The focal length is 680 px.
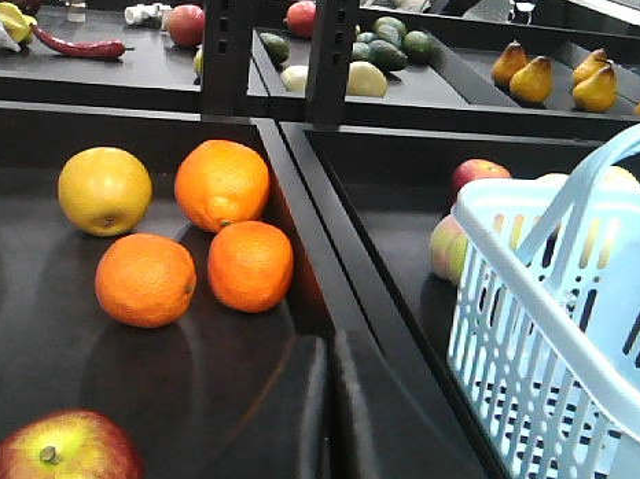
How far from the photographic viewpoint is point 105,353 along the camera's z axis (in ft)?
1.69

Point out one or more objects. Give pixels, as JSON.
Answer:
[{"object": "basket", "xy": [621, 364]}]

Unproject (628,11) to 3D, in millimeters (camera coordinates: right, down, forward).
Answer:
(1056, -782, 2300)

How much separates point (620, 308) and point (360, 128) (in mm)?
393

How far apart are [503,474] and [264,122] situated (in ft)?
1.66

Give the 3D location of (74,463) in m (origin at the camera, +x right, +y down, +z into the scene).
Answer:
(-0.116, 0.106, 0.331)

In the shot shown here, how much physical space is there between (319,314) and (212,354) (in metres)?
0.09

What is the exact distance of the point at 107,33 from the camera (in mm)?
1312

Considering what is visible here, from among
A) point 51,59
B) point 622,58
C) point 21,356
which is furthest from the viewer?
point 622,58

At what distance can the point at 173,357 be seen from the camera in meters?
0.52

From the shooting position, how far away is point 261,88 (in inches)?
36.55

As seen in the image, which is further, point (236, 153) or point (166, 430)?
point (236, 153)

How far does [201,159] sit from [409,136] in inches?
11.65

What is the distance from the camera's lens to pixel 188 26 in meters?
1.26

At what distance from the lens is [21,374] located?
48.5 centimetres

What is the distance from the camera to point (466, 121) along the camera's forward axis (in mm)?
964

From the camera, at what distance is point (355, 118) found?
3.019 ft

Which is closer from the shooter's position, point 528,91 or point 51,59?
point 51,59
